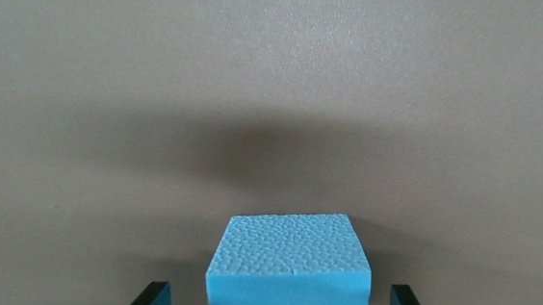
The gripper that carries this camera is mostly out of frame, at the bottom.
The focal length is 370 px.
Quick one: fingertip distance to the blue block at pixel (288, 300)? 0.039 m
